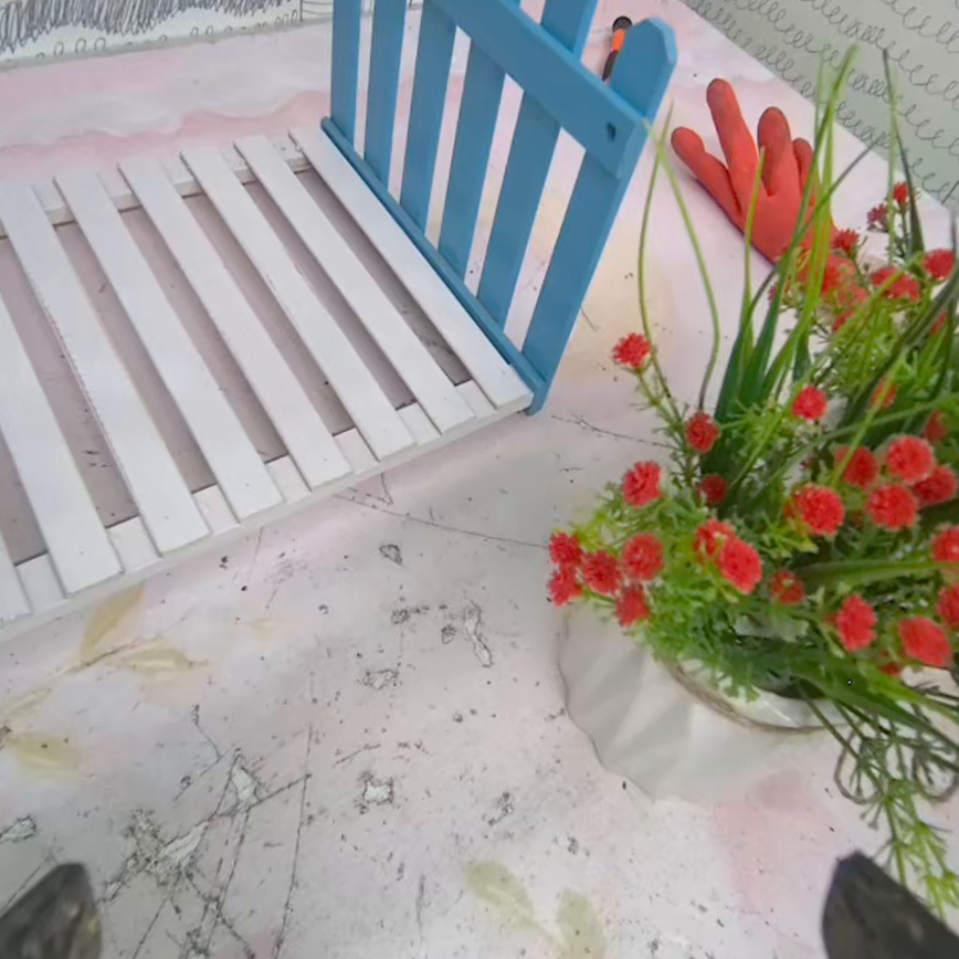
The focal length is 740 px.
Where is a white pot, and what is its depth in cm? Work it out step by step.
Pixel: (686, 741)
Edges: (563, 675), (773, 771)
Size in the image = √((773 - 563)² + (771 - 675)²) = 231 px
Real size ≈ 7.5 cm
Distance from the camera = focal length · real size / size in the image = 740 · 7.5 / 231 = 24.0 cm
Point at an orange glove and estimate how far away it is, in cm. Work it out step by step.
Pixel: (775, 148)
Edges: (713, 196), (789, 133)
Size in the image = √((789 - 713)² + (196 - 133)²) = 99 px
Real size ≈ 6.0 cm
Distance from the camera = focal length · real size / size in the image = 740 · 6.0 / 99 = 44.8 cm
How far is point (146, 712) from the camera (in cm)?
25.4
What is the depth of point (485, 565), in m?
0.311
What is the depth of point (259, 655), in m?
0.273
